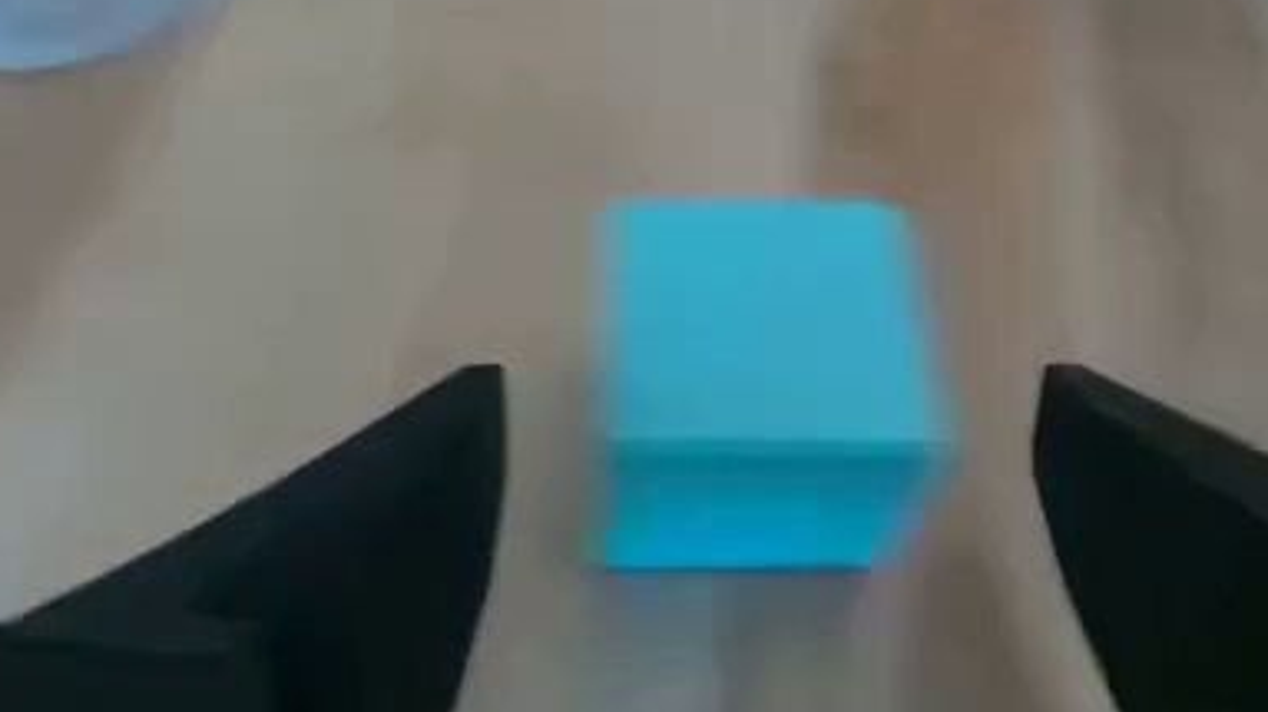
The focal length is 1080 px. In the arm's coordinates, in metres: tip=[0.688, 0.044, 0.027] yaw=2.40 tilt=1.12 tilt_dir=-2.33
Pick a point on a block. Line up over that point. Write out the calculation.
Block: pixel (766, 382)
Where the gripper would land: (775, 413)
Gap right in the image ≈ -0.003 m
Gap up in the image ≈ -0.006 m (as if seen from straight overhead; perspective puts the point's pixel above the landing spot)
Image right, in the arm's axes = (cos(yaw), sin(yaw)) = (cos(2.40), sin(2.40)) = (-0.737, 0.675)
Image up, in the arm's axes = (-sin(yaw), cos(yaw)) = (-0.675, -0.737)
Move = gap right × image right + gap up × image up = -0.003 × (-0.737, 0.675) + (-0.006) × (-0.675, -0.737) = (0.006, 0.002) m
Target = tip + move = (0.688, 0.044) + (0.006, 0.002) = (0.694, 0.046) m
Distance to move = √(0.006² + 0.002²) = 0.006 m
Lined up before moving (within 0.02 m)? 0.006 < 0.02, so yes
